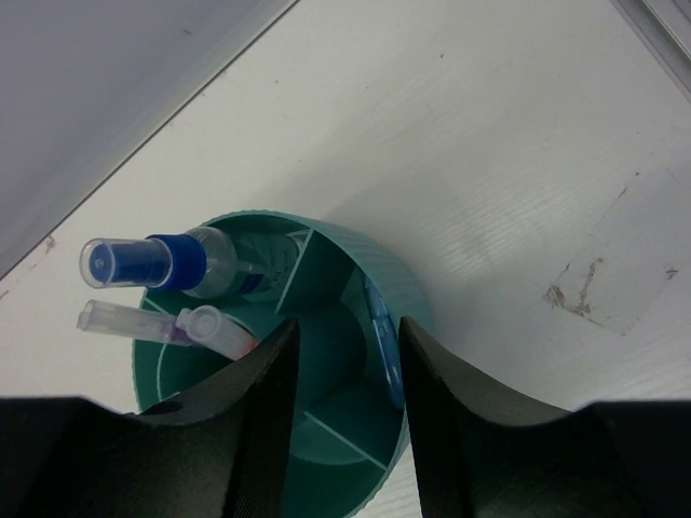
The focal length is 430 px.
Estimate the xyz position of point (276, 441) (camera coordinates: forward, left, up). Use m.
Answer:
(0.098, 0.018, -0.041)

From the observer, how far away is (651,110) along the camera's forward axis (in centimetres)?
21.7

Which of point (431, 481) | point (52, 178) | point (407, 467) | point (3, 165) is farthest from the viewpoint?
point (52, 178)

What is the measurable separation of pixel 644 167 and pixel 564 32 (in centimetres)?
8.6

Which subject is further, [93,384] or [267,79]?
[93,384]

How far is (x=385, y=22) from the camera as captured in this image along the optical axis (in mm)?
269

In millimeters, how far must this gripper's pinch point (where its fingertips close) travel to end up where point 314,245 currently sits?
49

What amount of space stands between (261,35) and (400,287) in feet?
0.750

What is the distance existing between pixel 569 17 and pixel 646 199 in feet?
0.354

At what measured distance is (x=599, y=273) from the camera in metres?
0.225

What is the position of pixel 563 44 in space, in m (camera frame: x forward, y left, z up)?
(0.232, -0.115, 0.122)

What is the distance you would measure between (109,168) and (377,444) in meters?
0.327

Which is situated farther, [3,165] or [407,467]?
[3,165]

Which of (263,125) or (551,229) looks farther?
(263,125)

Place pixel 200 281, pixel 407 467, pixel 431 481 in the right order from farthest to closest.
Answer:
pixel 407 467 → pixel 200 281 → pixel 431 481

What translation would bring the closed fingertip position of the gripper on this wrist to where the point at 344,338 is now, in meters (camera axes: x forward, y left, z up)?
(0.079, 0.003, -0.021)

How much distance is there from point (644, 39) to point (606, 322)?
15.0cm

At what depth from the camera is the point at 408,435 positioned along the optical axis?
0.169 metres

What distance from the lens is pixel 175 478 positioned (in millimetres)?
51

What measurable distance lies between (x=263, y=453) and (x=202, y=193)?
272mm

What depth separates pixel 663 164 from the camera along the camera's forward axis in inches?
8.46

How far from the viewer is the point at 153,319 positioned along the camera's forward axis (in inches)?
6.25

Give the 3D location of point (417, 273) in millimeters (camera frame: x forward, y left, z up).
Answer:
(261, -39, -5)

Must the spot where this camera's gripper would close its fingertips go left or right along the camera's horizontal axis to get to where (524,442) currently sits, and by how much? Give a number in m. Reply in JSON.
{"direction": "right", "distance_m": 0.019}

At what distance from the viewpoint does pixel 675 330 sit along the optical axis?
21.3 cm

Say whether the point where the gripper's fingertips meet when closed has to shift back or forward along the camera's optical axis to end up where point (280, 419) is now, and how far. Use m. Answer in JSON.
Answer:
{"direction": "back", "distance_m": 0.047}

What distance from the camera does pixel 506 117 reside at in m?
0.243
